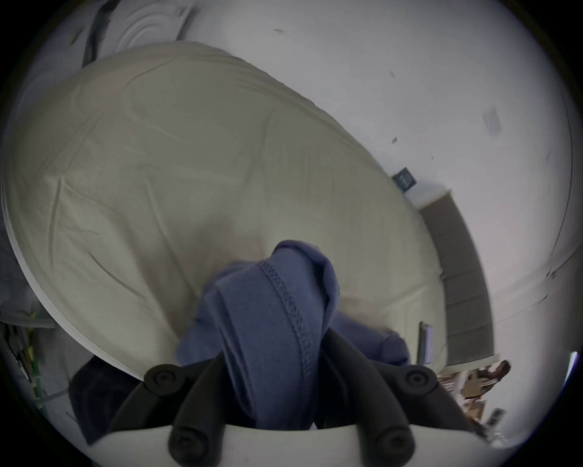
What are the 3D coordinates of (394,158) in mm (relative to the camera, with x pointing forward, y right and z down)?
(984, 709, -523)

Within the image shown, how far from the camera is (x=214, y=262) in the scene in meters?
0.20

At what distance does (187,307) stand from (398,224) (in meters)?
0.75

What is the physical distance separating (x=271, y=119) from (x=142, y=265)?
453 millimetres

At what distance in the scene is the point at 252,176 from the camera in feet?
0.95

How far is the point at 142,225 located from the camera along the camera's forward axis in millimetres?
157

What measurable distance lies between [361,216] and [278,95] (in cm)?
55.5

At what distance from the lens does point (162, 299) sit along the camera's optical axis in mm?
144

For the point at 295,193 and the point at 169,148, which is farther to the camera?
the point at 295,193

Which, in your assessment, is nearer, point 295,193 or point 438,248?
point 295,193

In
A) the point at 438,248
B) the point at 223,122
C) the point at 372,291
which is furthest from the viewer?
the point at 438,248

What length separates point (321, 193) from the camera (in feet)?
1.28

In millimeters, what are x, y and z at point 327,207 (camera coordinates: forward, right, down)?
(378, 80, -61)

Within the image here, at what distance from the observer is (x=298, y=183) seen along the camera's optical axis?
1.161 ft

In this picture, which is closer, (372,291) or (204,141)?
(204,141)

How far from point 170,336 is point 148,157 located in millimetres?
247

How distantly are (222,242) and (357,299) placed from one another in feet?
0.91

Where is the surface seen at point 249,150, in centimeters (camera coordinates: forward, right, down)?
(31.1, -8.4, -16.7)

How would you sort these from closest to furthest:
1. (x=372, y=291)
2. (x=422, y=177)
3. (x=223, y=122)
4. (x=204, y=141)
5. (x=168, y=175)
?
(x=168, y=175) < (x=204, y=141) < (x=223, y=122) < (x=372, y=291) < (x=422, y=177)

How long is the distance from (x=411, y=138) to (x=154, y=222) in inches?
51.37

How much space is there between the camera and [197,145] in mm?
246

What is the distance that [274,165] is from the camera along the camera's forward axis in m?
0.33

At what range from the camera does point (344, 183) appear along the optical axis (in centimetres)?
48.1
